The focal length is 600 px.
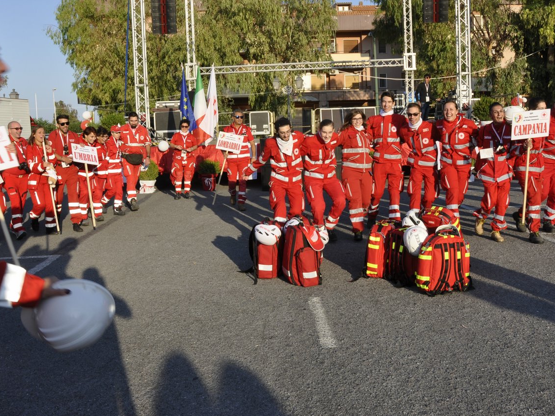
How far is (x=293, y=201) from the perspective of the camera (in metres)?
9.74

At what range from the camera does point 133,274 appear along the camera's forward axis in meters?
7.89

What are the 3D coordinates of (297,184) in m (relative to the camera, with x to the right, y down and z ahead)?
(0.31, -0.38, 9.64)

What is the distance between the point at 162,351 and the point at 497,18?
3711cm

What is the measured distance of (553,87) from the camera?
35.3m

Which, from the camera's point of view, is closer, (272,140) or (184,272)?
(184,272)

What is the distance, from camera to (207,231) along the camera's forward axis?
11.0 meters

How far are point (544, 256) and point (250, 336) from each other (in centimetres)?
463

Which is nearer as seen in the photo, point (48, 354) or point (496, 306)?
point (48, 354)

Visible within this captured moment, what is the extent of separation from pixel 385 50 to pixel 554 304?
55342 mm

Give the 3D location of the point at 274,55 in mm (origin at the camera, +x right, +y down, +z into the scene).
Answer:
(-213, -9344, 36934)

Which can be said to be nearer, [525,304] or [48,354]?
[48,354]

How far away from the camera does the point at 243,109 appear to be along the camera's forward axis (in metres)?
51.5

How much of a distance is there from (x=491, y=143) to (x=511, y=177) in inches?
29.5

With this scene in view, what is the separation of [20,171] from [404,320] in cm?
843

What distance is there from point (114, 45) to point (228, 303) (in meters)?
32.8

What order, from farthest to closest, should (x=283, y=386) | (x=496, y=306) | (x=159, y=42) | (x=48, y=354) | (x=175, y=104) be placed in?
(x=159, y=42), (x=175, y=104), (x=496, y=306), (x=48, y=354), (x=283, y=386)

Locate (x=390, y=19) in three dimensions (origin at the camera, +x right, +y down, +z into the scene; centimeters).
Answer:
(763, -1267, 4077)

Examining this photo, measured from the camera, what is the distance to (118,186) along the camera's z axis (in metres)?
13.1

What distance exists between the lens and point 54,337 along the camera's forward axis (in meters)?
1.92

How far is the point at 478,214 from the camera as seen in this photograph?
9.70 metres

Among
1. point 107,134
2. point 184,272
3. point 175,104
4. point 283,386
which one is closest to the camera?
point 283,386

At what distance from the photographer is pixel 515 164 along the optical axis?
390 inches
